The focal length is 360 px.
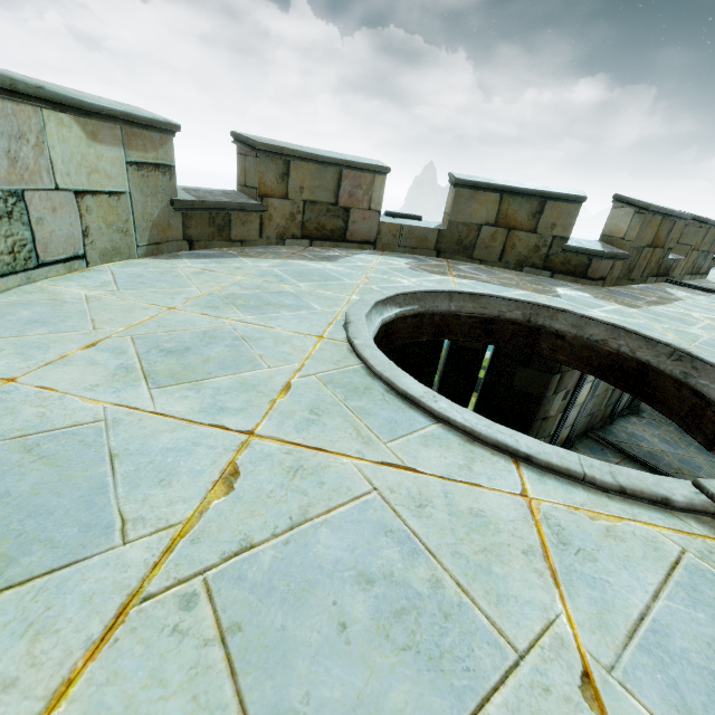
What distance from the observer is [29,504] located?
1.17 m

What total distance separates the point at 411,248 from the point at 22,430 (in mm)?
6503

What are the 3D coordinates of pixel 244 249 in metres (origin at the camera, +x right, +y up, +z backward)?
(-1.68, 1.59, -5.28)

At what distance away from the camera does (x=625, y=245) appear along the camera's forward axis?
21.6ft

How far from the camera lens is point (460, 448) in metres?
1.74

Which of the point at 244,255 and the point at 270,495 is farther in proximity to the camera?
the point at 244,255

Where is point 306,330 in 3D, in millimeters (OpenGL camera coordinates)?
(-402, 217, -2828)

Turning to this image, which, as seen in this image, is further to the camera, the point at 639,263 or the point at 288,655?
the point at 639,263

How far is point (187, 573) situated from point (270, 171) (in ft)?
18.1

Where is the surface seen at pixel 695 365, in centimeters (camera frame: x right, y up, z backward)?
(326, -8, -345)

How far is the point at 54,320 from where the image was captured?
239cm

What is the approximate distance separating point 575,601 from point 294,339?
6.92 ft

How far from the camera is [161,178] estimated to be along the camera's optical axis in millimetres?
4074

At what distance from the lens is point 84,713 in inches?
29.9

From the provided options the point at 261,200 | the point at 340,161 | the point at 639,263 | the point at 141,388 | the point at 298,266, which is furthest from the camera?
the point at 639,263

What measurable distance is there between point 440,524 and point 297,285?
3.13 meters

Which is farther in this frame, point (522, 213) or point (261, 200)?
point (522, 213)

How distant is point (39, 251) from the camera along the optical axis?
117 inches

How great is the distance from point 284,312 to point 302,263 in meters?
2.09

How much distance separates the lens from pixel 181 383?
6.29 ft

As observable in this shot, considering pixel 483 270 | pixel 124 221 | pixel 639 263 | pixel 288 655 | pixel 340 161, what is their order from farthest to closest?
pixel 639 263
pixel 483 270
pixel 340 161
pixel 124 221
pixel 288 655

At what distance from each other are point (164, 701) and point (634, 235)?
330 inches

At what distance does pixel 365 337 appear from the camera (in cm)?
269
